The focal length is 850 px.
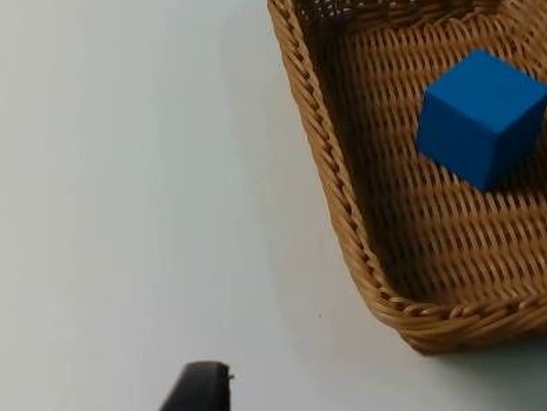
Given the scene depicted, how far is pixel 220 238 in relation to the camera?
1.612 ft

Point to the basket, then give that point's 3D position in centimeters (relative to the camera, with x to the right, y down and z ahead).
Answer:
(308, 107), at (1.9, -5.4, 46.6)

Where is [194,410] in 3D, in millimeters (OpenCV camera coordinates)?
(-9, 24, 99)

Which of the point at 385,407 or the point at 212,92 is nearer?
the point at 385,407

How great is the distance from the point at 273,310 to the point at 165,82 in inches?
7.58

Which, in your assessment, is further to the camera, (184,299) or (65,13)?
(65,13)

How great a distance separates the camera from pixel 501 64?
48.5 centimetres

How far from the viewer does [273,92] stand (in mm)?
565

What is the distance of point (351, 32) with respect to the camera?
0.585m

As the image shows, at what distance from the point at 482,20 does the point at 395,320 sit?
0.291 m

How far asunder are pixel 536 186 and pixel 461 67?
83mm

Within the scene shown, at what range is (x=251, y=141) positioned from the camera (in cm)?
53.7

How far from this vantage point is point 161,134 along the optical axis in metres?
0.542

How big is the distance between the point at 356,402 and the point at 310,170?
6.00 inches

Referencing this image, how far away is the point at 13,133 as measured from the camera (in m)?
0.543

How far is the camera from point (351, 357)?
445 millimetres

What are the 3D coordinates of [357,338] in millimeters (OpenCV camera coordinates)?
(45, 70, 452)
